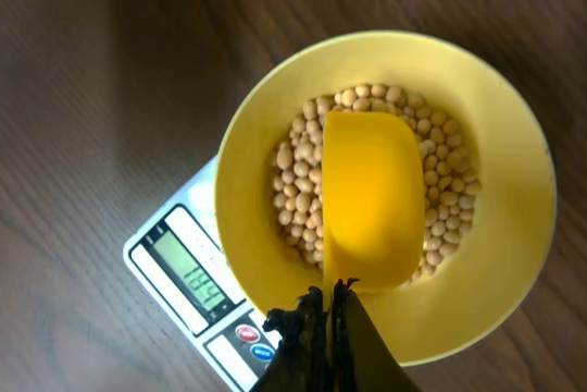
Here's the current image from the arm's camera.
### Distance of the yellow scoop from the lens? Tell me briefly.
Approximately 120 millimeters.

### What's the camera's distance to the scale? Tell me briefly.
I'd estimate 209 millimeters.

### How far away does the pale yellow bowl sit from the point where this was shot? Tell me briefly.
About 144 millimeters.

